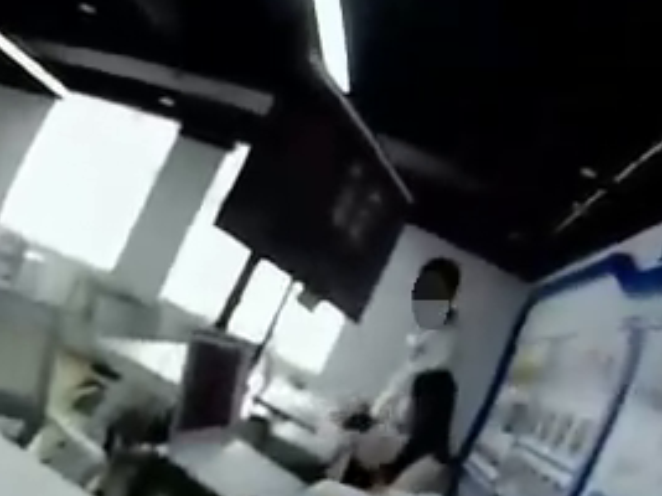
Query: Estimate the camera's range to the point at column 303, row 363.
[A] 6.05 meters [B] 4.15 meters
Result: [B]
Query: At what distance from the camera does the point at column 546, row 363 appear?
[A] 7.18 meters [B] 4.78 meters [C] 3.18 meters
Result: [C]
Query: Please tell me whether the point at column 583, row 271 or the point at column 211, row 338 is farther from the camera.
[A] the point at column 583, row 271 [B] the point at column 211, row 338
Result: [A]
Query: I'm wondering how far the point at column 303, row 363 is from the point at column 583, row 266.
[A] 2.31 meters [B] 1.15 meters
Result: [A]
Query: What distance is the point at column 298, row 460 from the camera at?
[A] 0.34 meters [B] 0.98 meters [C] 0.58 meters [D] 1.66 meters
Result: [D]
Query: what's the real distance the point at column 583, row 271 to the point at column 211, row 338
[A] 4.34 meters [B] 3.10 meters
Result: [B]
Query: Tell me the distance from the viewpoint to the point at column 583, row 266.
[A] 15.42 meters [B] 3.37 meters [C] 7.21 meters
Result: [B]
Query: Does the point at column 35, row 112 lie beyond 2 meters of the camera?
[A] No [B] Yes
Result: [B]
